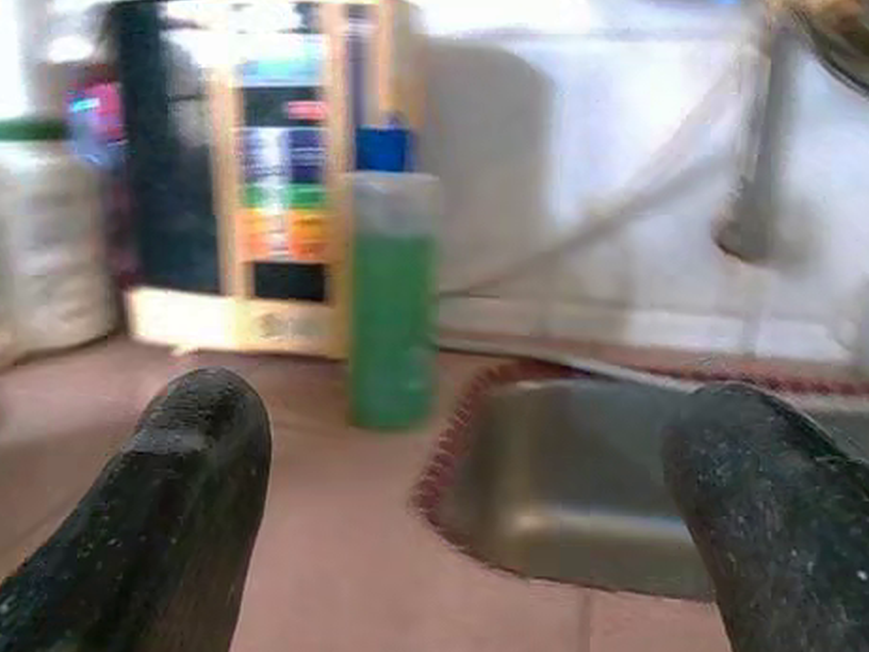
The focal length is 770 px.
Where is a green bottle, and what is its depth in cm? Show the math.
Location: (389, 298)
Edges: (392, 428), (395, 129)
Apparent span = sqrt((395 - 392)^2 + (428 - 129)^2) = 299 px
Physical span ≈ 19.4 cm
Distance from the camera = focal length * physical span / apparent span = 770 * 19.4 / 299 = 50.0 cm
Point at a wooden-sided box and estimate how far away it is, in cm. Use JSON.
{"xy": [279, 157], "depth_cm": 55.4}
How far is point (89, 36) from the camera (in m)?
0.588
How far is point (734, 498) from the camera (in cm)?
8.6
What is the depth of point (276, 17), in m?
0.527
